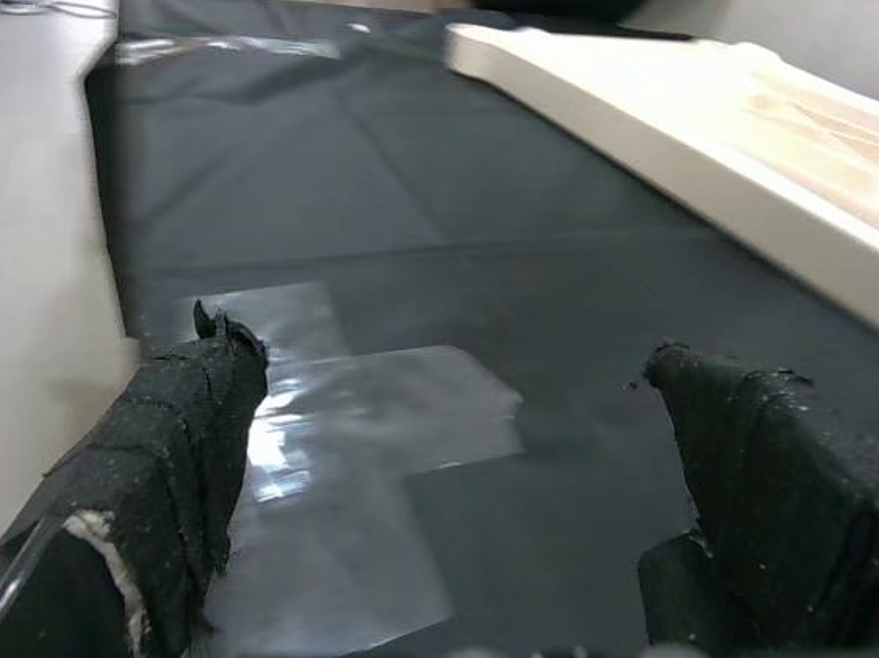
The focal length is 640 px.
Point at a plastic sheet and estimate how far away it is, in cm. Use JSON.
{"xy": [130, 52], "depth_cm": 49.6}
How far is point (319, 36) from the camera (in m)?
0.62
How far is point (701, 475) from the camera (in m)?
0.09
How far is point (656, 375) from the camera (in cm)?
10.4
